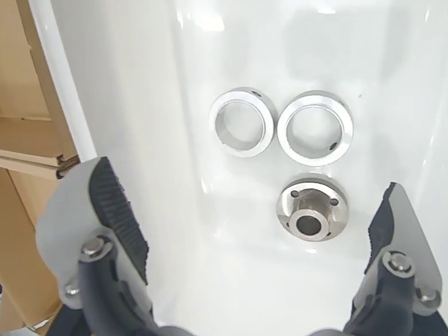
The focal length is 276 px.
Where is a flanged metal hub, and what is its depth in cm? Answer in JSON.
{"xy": [314, 214], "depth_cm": 19.7}
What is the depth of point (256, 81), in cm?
19.1
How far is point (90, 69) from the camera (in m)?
0.20
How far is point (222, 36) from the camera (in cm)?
18.4
